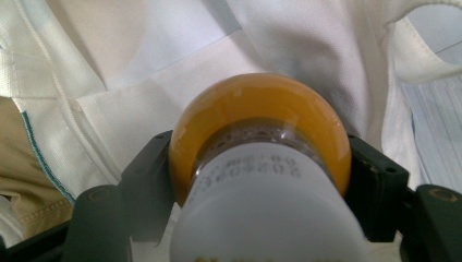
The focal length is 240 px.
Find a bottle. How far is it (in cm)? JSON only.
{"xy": [270, 215], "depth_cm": 5.0}
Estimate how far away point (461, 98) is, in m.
0.179
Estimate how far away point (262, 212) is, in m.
0.050
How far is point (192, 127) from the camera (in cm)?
7.9
